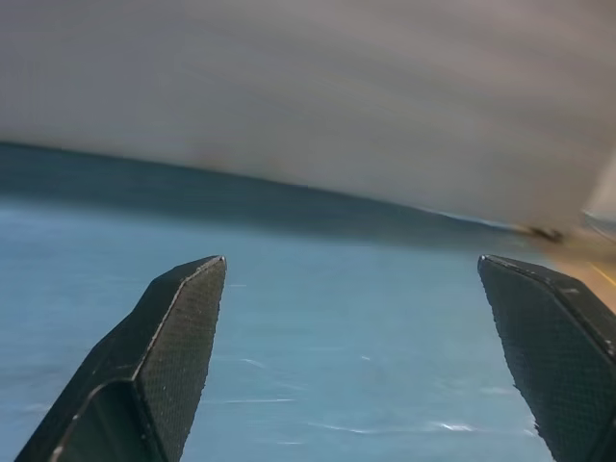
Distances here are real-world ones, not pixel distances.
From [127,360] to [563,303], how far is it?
0.08 m

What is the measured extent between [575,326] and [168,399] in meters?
0.07

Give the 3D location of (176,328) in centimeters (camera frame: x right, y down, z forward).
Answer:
(-2.6, 1.9, 7.4)

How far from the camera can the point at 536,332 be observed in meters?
0.08

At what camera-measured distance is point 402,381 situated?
313mm

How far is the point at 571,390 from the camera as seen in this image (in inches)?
2.68

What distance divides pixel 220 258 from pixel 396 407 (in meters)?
0.25

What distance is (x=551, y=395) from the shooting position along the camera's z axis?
7.4 cm

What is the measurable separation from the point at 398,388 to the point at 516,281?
0.25 metres

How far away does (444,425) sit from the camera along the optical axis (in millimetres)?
287

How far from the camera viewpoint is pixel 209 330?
93 mm

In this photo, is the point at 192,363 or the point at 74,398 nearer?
the point at 74,398

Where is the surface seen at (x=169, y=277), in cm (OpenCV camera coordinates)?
(-3.0, 0.9, 8.1)

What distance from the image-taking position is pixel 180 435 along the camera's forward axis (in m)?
0.07

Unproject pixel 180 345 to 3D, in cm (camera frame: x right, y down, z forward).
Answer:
(-2.6, 2.2, 7.5)

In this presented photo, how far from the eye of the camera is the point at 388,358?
33.0cm

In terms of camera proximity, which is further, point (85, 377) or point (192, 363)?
point (192, 363)

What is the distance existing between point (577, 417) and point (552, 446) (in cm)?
1.1

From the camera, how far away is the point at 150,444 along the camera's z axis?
0.07 meters
